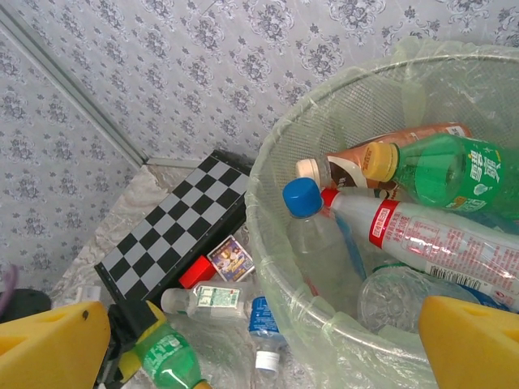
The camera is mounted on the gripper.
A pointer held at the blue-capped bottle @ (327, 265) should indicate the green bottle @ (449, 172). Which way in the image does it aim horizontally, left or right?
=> right
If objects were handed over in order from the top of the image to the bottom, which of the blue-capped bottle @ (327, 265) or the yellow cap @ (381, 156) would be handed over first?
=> the yellow cap
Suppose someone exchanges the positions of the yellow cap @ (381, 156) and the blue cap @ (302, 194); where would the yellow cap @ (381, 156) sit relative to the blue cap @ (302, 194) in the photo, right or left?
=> left
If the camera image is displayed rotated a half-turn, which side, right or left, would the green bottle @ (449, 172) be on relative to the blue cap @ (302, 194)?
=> left
